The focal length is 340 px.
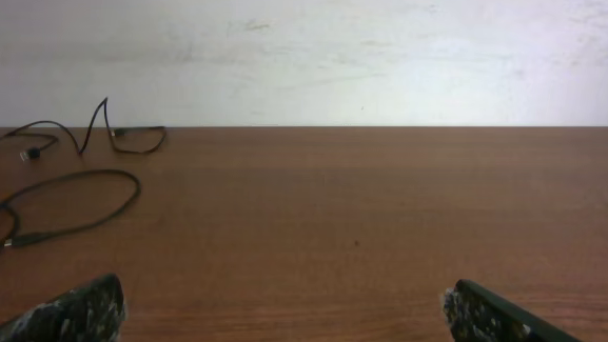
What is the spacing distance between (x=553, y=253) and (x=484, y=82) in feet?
1.147

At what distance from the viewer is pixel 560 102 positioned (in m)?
0.629

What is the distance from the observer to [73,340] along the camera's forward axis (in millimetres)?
72

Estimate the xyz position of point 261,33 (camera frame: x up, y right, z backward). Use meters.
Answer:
(0.223, -0.069, -0.552)

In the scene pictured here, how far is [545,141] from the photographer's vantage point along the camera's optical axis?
59.4 cm

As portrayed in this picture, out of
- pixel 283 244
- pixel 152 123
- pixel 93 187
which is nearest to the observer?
pixel 283 244

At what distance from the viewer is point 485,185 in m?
0.467

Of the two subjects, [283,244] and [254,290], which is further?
[283,244]

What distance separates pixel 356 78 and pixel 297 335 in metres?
0.446

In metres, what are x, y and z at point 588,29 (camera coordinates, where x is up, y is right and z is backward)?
(0.230, 0.463, -0.567)

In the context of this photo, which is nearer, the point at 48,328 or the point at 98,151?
the point at 48,328

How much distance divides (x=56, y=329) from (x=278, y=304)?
0.245 meters

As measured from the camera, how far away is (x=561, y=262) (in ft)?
1.138

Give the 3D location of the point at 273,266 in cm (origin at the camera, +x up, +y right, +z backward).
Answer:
(-9.3, -3.0, -33.1)

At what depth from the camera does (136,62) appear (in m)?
0.568

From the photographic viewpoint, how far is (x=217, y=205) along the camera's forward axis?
415mm

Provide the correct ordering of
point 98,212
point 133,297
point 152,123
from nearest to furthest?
1. point 133,297
2. point 98,212
3. point 152,123

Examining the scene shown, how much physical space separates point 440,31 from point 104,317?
60.9 cm

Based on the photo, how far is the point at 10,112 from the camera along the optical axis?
1.974 ft

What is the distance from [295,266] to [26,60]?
58.5 cm

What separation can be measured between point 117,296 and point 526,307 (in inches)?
13.01

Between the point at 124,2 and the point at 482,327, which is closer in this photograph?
the point at 482,327

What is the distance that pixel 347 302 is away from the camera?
297mm
